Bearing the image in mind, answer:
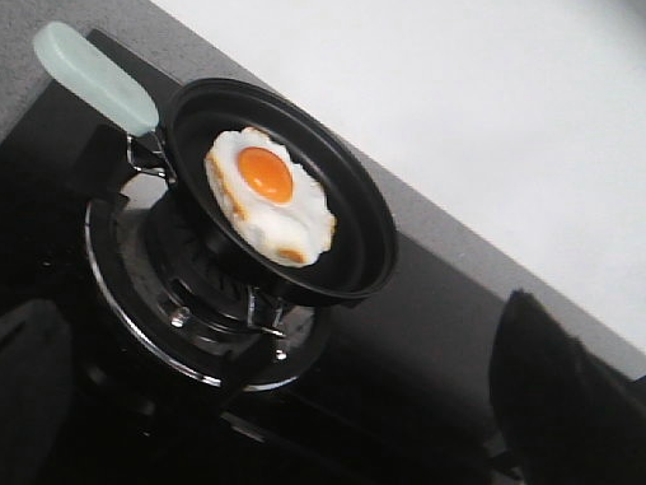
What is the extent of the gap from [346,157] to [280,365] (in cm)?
15.4

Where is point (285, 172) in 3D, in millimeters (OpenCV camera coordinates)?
(-23, -43, 380)

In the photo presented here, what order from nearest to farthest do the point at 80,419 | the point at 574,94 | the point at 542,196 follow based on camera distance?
the point at 80,419, the point at 574,94, the point at 542,196

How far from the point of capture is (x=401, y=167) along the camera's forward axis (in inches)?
26.75

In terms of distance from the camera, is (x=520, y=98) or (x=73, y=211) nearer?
(x=73, y=211)

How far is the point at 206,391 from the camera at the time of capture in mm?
346

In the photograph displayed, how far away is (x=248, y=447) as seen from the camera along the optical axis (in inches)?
13.56

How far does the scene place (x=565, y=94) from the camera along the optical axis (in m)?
0.609

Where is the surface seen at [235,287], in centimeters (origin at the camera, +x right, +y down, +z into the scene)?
(-4.9, 2.5, 35.3)

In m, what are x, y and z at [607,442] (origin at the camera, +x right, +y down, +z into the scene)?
(0.035, 0.025, 0.080)

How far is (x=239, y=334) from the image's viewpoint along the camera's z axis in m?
0.367

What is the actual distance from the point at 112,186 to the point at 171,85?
0.170 m

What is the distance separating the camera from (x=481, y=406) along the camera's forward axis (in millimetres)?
508

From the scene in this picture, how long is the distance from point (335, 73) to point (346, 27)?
4.8 centimetres

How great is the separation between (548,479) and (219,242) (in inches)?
9.27

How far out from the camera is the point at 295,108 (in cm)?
43.1

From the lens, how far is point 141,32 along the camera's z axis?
1.721ft

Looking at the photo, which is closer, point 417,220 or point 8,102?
point 8,102

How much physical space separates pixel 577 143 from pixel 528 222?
11.2cm

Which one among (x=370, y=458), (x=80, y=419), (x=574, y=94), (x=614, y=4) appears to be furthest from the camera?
(x=574, y=94)

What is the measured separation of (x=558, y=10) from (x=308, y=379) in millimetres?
393

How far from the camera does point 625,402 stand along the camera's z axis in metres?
0.080

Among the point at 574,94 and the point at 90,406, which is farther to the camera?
the point at 574,94
